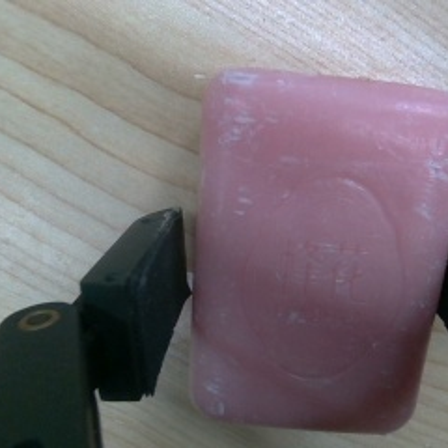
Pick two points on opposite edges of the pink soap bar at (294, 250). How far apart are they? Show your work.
Actual size ≈ 4.5 cm
Endpoints: (196, 240), (443, 265)
Apparent size = √((443 − 196)² + (265 − 240)²) = 248 px
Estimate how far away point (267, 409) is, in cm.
7.9
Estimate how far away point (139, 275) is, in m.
0.064
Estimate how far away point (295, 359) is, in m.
0.076
